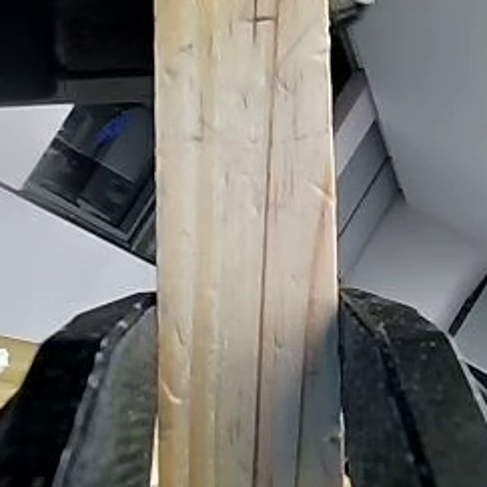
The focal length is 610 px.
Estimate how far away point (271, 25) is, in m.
0.101
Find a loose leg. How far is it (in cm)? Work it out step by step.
Pixel: (245, 89)
Edges: (159, 270), (335, 267)
Span in pixels = √((335 − 159)² + (270 − 267)²) = 176 px
Actual span ≈ 2.8 cm
Depth = focal length × actual span / span in pixels = 610 × 2.8 / 176 = 9.7 cm
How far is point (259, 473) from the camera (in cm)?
9.5
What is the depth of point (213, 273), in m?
0.097
